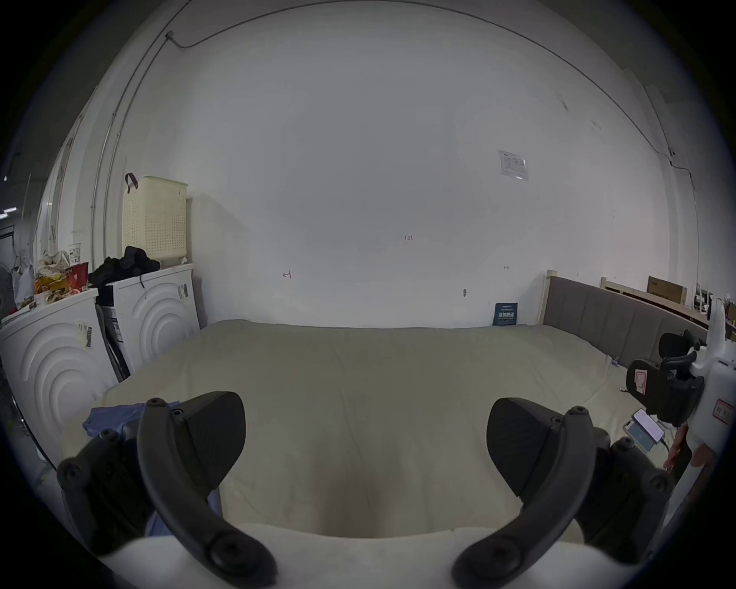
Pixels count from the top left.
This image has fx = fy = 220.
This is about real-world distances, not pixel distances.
**Question:** Measure how far point (353,272) and point (212,382) are from each other.
**Answer:** 0.815 m

**Question:** Is point (543,290) more in the foreground than point (247,339)? Answer yes or no.
**Answer:** no

**Question:** Point (541,262) and point (277,321): distance?
**Answer:** 1.655 m

**Question:** Tell me the distance from the viewpoint to point (353,272).
**Answer:** 1.113 m

**Question:** What's the depth of point (541,262) in this frame?
**Answer:** 1.085 m

